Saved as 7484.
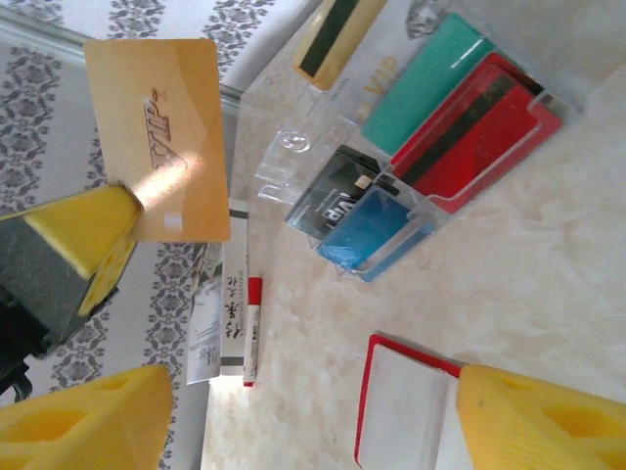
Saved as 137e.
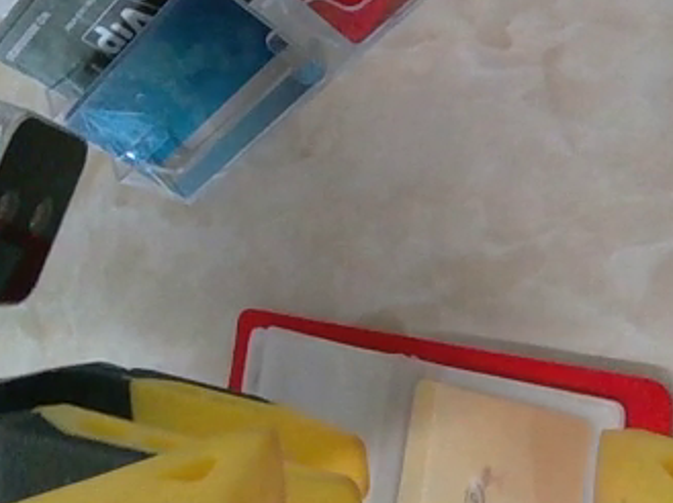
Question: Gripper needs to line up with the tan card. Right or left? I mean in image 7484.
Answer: Left.

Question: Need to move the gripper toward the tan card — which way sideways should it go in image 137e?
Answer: Right.

